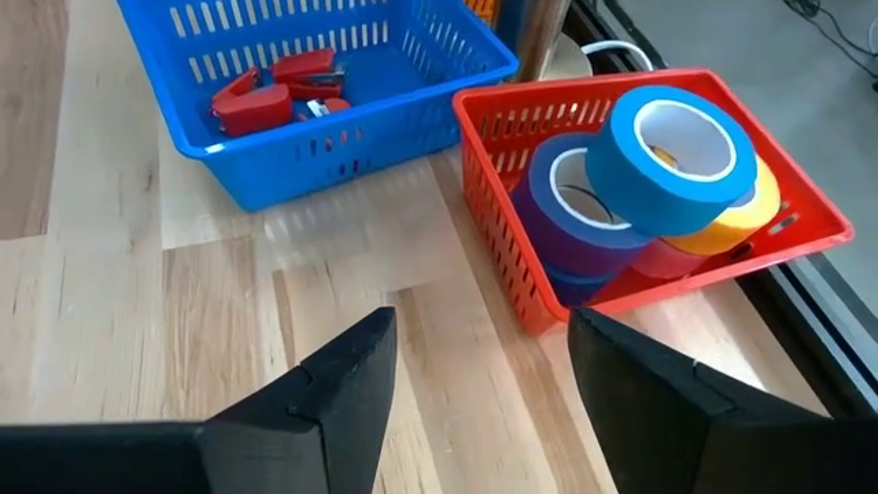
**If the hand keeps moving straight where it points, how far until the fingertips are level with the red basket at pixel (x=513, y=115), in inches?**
Close to 5.0 inches.

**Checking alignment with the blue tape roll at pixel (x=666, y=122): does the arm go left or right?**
I'm going with right.

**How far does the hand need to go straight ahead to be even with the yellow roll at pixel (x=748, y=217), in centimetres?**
About 8.9 centimetres along the axis.

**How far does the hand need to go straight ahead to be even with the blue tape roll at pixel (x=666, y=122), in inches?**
Roughly 3.9 inches ahead of the tips.

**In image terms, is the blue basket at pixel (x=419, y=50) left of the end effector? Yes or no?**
yes

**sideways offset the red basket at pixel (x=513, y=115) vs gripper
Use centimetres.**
Looks like 2.1 centimetres to the right.

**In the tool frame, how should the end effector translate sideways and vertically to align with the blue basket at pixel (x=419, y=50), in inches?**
In the gripper's frame, pointing the fingers straight at the blue basket at pixel (x=419, y=50) calls for a shift of 1.1 inches to the left and 2.9 inches up.

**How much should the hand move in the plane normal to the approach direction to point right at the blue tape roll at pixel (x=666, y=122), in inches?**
It's 3.3 inches to the right and 1.5 inches up.

